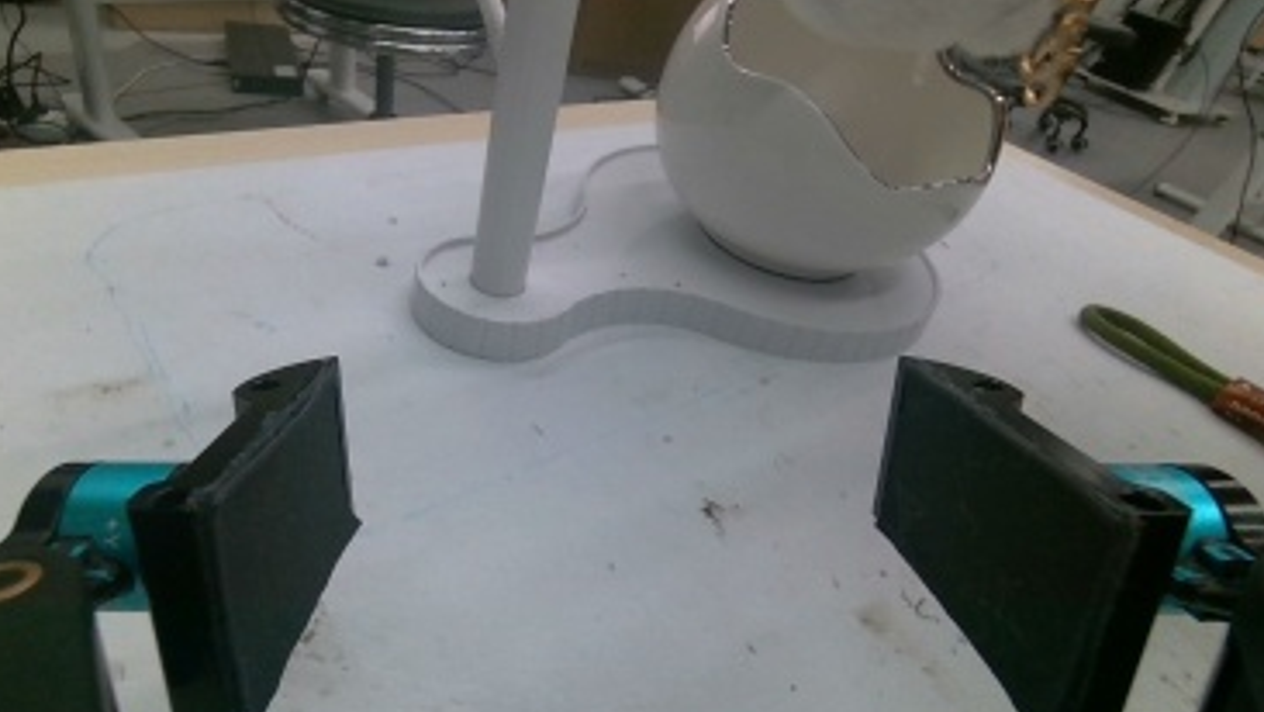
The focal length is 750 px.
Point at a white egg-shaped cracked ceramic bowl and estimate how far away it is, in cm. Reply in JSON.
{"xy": [834, 153], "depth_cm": 25.5}
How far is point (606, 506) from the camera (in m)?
0.217
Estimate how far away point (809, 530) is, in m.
0.225
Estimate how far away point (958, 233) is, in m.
0.431
